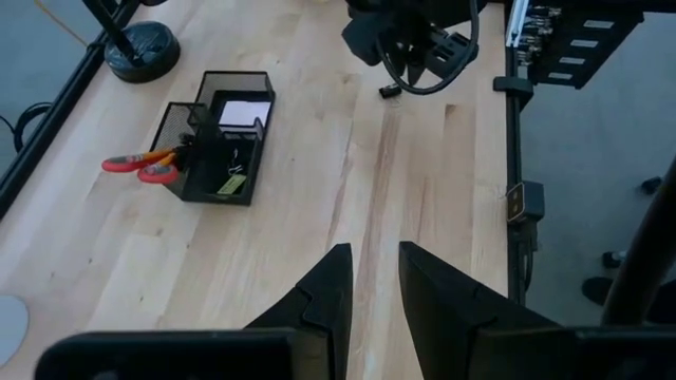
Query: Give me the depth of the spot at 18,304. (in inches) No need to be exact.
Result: 18 in.
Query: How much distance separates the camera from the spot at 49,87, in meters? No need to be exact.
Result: Approximately 1.88 m.
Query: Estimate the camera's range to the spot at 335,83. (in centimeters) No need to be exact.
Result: Estimated at 58 cm.
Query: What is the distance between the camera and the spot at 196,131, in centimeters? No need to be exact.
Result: 46 cm.
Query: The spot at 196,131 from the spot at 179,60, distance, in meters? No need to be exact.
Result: Close to 0.25 m.
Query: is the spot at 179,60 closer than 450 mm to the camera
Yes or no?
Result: No
